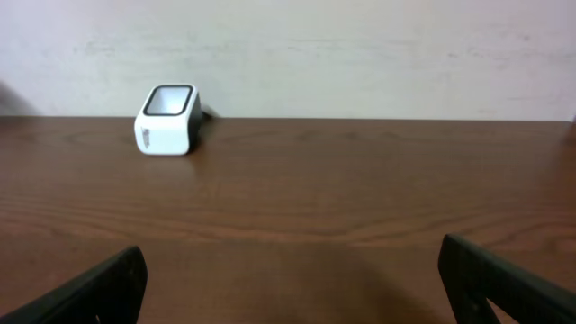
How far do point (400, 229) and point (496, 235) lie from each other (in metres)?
0.105

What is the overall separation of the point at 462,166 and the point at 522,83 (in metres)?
0.257

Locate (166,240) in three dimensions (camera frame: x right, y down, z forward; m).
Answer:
(-0.132, 0.089, 0.323)

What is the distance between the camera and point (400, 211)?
0.357 metres

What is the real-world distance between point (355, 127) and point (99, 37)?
1.681 ft

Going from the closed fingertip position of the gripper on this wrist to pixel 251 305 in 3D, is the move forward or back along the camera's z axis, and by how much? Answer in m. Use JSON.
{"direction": "forward", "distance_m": 0.161}

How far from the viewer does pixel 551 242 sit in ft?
1.032

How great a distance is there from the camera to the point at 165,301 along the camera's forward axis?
0.854 ft

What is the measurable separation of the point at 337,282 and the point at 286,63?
0.407 meters

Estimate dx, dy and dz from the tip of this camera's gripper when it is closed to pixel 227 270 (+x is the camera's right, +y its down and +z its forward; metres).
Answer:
(-0.057, 0.074, 0.193)

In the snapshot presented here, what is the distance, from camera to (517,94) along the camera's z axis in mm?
558

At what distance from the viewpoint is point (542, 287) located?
0.201 ft

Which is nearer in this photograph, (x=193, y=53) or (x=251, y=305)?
(x=251, y=305)

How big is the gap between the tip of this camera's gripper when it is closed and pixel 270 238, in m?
0.235

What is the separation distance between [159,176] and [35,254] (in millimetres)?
164

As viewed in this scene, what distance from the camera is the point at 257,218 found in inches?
13.87

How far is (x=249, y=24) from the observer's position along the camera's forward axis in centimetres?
51.7

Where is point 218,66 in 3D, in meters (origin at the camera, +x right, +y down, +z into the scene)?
(-0.129, -0.181, 0.559)

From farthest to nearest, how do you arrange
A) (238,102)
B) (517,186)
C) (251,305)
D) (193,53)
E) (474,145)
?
1. (238,102)
2. (193,53)
3. (474,145)
4. (517,186)
5. (251,305)

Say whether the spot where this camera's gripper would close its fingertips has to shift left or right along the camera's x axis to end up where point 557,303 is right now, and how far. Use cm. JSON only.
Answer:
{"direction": "right", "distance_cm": 5.3}

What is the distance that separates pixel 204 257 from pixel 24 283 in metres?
0.169

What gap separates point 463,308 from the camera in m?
0.084

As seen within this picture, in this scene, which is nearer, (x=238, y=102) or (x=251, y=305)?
(x=251, y=305)

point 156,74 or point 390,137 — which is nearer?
point 390,137

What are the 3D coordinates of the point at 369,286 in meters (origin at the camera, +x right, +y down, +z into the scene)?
(0.078, 0.117, 0.270)

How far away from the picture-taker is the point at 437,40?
1.688 feet

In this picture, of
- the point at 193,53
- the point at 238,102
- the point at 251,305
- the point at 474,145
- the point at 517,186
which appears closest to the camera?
the point at 251,305
